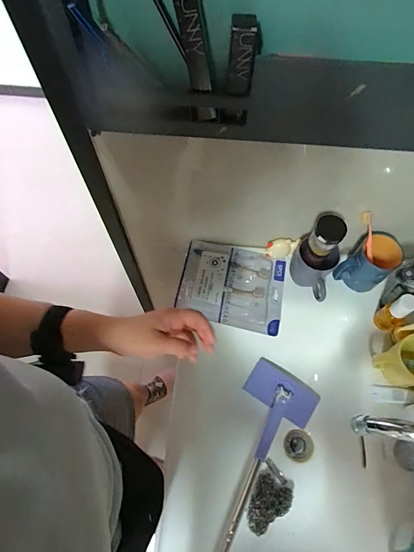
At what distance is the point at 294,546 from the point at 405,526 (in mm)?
194

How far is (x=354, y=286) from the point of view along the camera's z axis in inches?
29.26

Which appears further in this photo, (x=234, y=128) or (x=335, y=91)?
(x=234, y=128)

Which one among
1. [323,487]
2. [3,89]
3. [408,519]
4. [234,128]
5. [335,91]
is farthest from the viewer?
[3,89]

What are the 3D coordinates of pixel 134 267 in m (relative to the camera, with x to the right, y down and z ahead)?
(-0.165, -0.020, 0.768)

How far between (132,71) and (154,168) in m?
0.294

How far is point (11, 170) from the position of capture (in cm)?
210.7

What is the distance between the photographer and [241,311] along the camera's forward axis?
2.319 ft

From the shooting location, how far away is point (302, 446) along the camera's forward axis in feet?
2.425

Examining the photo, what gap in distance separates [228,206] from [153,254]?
20.4 cm

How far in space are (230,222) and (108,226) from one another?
25.8cm

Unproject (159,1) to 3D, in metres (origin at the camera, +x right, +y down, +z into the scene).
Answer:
(-0.042, -0.242, 0.298)

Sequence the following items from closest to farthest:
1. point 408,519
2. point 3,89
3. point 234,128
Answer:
point 234,128, point 408,519, point 3,89

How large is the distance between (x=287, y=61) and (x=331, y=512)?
2.433ft

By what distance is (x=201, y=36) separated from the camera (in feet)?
1.028

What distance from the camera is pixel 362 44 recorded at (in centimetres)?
32.7

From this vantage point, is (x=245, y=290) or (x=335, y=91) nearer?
(x=335, y=91)

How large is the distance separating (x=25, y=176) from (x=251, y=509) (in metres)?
2.198

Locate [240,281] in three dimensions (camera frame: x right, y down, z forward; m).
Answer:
(0.074, 0.013, 0.741)

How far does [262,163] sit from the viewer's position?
641 mm

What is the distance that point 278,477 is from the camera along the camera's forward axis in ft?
2.307

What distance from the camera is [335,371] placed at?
0.748 metres

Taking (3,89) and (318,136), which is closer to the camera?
(318,136)
